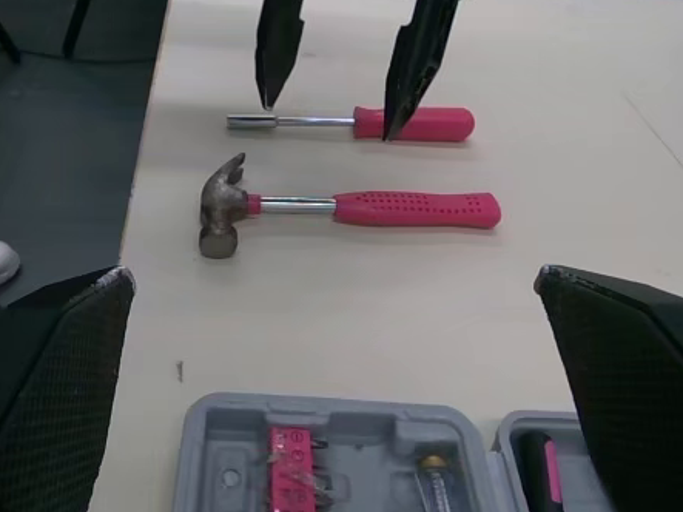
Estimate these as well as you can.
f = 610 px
farther target (the point at <628, 97>, the point at <178, 474>) ... the point at <628, 97>
depth at the point at <503, 491> ... 23.8 cm
which farther the point at <501, 201> vs the point at <34, 418> ... the point at <501, 201>
the point at <173, 201> depth estimate ... 34.9 cm
estimated 3D distance, the point at <34, 418> to the point at <173, 201> ... 29.9 cm
the point at <424, 279> depth (from camera) ... 33.3 cm
